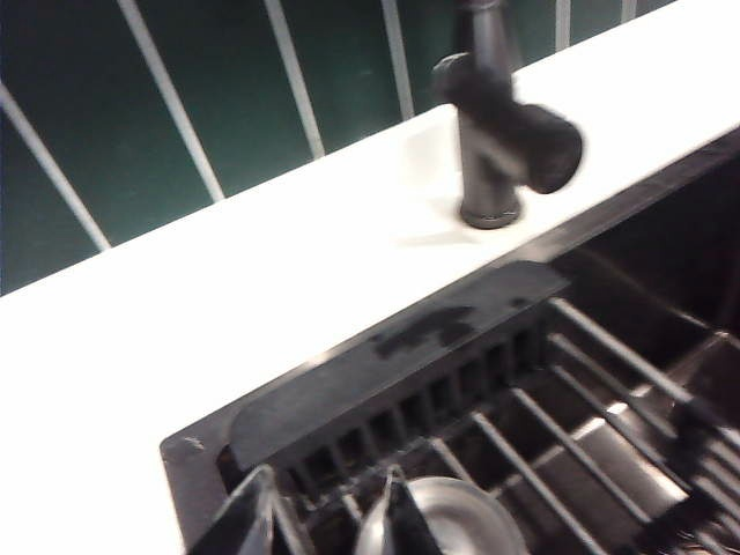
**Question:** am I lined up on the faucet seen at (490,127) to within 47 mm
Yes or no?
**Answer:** no

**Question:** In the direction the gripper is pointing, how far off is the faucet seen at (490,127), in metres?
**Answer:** roughly 0.222 m

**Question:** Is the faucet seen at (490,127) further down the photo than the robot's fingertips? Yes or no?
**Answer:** no

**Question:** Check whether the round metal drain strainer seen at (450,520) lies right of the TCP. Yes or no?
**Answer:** yes

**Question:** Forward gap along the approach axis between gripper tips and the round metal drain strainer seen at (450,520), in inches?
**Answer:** roughly 4.6 in

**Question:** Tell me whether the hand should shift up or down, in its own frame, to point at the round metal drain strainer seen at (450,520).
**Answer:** down

